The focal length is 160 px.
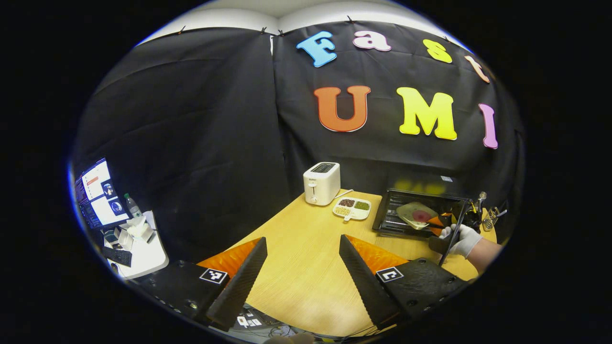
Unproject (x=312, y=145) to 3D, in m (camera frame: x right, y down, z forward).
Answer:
(0.044, -0.199, 0.874)

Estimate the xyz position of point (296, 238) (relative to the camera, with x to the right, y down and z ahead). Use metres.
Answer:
(-0.030, 0.246, 0.483)

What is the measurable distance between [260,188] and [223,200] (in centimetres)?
23.6

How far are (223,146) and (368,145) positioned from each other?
73.8cm

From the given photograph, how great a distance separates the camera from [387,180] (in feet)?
2.411

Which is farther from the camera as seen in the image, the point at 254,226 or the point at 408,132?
the point at 254,226

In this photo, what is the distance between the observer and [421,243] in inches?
14.12

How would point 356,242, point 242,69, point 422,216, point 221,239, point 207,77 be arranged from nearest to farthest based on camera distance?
point 356,242 < point 422,216 < point 207,77 < point 242,69 < point 221,239

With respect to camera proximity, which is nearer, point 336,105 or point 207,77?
point 207,77

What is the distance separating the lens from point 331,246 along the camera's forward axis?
43.8 centimetres

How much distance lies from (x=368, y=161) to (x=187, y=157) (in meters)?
0.902

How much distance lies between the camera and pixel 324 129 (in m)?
0.816

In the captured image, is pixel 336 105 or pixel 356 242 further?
pixel 336 105

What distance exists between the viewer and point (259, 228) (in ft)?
1.742

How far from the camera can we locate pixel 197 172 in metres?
0.594

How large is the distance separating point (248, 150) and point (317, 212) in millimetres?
501

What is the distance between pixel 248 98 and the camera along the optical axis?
680mm

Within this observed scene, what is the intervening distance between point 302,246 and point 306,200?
285mm

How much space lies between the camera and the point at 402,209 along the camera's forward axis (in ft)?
1.558

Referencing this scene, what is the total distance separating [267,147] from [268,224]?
1.620 feet

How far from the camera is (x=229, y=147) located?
2.261 feet

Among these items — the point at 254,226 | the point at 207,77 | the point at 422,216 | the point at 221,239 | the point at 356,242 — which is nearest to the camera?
the point at 356,242

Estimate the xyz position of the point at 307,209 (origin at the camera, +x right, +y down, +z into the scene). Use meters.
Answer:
(0.012, 0.170, 0.655)
